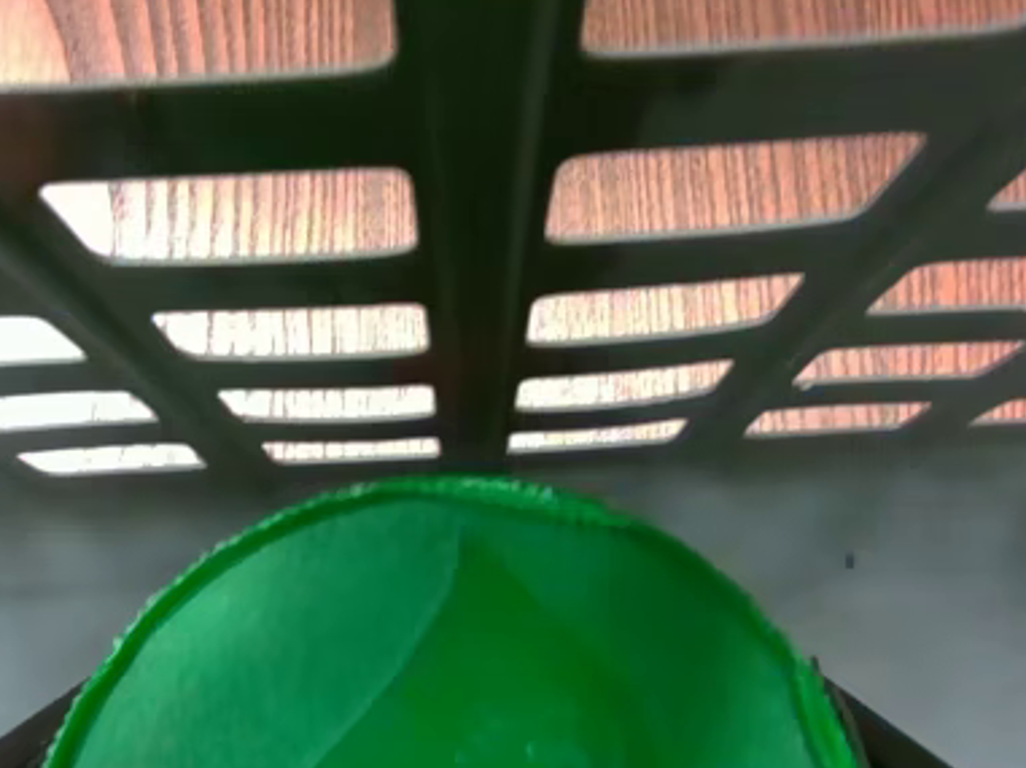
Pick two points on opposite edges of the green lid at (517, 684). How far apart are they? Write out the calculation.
Actual span ≈ 5.5 cm
Edge pixels: (90, 684), (819, 684)
Span in pixels = 819 - 90 = 729 px
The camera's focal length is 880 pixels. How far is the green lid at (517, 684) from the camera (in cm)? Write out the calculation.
Depth = focal length · actual span / span in pixels = 880 · 5.5 / 729 = 6.6 cm
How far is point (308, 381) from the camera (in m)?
0.102
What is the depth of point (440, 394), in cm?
10.8
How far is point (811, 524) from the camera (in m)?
0.152
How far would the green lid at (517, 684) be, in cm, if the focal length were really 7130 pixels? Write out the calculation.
Depth = focal length · actual span / span in pixels = 7130 · 5.5 / 729 = 53.8 cm
